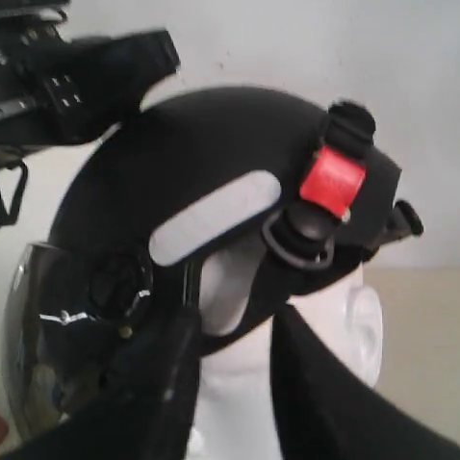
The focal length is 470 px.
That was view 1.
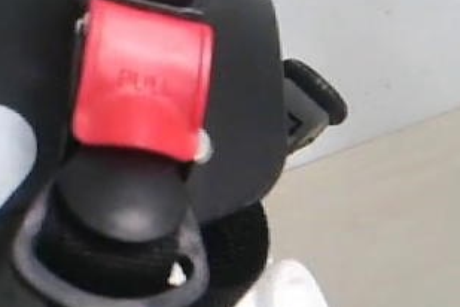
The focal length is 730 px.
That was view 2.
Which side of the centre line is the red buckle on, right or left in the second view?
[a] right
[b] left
b
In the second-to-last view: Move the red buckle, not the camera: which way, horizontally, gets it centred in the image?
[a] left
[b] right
a
